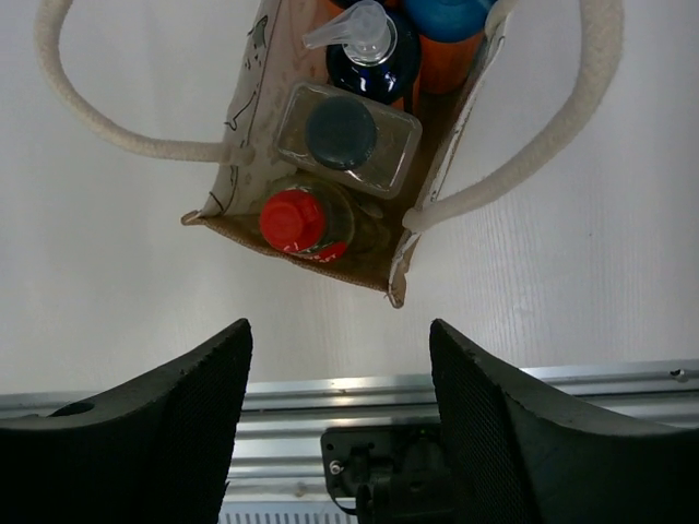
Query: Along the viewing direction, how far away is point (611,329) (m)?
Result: 0.375 metres, roughly.
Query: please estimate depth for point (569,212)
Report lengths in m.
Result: Close to 0.366 metres.
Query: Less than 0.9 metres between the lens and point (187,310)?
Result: Yes
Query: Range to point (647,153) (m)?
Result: About 0.351 metres.
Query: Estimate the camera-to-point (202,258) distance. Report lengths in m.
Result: 0.416 metres from the camera.
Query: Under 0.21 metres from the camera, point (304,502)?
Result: No
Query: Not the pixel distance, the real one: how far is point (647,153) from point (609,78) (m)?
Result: Close to 0.294 metres.
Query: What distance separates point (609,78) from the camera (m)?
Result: Looks like 0.118 metres.
